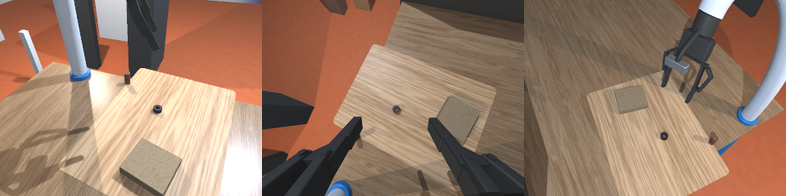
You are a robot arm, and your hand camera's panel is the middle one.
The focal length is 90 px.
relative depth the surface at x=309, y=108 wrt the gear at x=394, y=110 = 81.8 cm
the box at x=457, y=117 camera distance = 33.1 cm
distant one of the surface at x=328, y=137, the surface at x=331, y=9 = the surface at x=331, y=9
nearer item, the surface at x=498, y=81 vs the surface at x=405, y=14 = the surface at x=498, y=81
